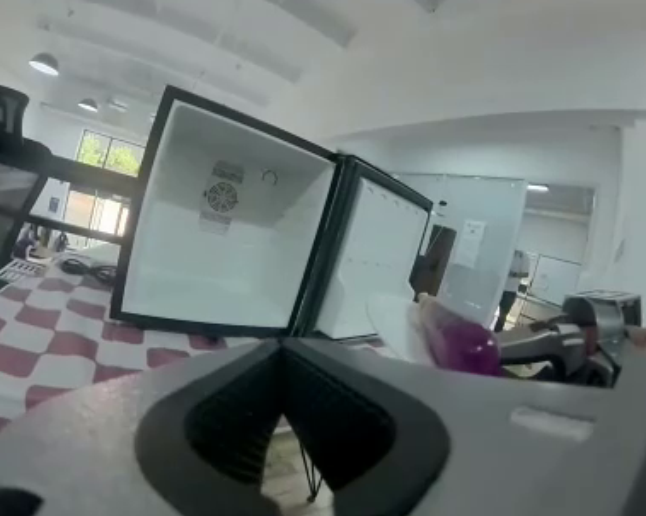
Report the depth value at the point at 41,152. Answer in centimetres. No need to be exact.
42 cm
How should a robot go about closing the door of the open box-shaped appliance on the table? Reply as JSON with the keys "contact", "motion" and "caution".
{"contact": "outer face of the door, near the edge away from the hinge", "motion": "push slowly, following the arc of the hinge", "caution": "check that nothing is in the way and avoid tipping or sliding the appliance"}
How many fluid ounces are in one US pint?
16 US fluid ounces
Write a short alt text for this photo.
Gripper view of an open, empty mini fridge on a table
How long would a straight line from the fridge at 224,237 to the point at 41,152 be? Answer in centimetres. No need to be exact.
62 cm
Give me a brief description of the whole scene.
A small appliance with a white interior stands open on a table with a red and white checked cloth, seen from just behind a dark gripper. To the right, another gripper-like device is near a purple object. The room behind is bright and white, with hanging lamps, a window and a glass-like panel.
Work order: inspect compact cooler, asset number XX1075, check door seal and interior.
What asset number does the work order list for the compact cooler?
The asset number listed is XX1075.
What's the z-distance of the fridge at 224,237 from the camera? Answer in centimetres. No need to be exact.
70 cm
